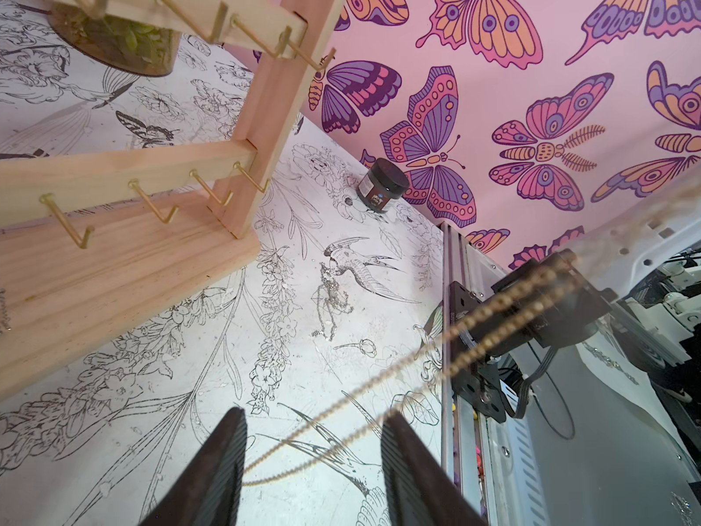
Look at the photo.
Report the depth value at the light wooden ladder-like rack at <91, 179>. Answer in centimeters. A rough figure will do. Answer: 13 centimeters
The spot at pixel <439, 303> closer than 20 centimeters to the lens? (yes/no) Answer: No
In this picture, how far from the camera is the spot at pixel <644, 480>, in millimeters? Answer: 489 millimeters
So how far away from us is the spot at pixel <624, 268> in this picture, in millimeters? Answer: 312 millimeters
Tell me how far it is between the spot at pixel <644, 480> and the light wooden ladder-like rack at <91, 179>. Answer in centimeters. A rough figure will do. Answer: 74 centimeters
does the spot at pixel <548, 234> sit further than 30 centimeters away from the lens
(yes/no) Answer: Yes
